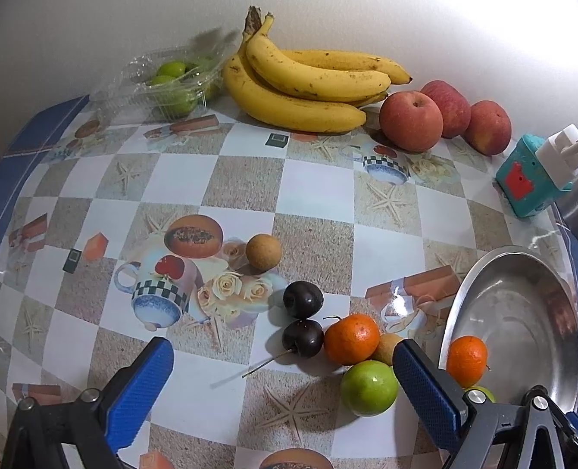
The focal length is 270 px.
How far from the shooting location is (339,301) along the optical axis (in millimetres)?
190

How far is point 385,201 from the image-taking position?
23.3cm

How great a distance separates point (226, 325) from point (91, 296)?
0.428 feet

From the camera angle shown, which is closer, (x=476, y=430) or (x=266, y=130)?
(x=476, y=430)

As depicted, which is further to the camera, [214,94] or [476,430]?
[214,94]

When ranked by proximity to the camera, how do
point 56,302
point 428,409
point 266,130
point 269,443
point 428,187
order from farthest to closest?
1. point 266,130
2. point 428,187
3. point 56,302
4. point 269,443
5. point 428,409

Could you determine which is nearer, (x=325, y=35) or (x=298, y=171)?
(x=298, y=171)

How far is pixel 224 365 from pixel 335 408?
0.084 m

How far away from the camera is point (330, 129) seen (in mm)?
264

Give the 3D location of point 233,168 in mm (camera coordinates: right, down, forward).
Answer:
(-52, -64, 245)

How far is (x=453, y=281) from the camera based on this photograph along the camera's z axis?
0.656 feet

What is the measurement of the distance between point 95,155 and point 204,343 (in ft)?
0.895

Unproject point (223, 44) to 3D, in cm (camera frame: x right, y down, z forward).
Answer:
(-9.3, -28.6, 31.0)

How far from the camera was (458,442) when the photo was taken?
46mm

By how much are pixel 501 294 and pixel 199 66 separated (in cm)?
44.0

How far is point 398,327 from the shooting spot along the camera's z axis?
0.593 ft

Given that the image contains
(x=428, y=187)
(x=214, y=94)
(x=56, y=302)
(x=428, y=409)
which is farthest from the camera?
(x=214, y=94)

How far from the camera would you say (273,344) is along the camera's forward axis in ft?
0.570

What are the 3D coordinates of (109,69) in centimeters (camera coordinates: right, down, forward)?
(-31.8, -31.3, 32.8)

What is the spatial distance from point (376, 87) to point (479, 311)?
242 mm

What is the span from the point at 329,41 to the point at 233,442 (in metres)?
0.450

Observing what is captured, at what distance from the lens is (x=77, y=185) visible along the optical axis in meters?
0.236

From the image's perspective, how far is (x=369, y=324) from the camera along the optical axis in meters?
0.153
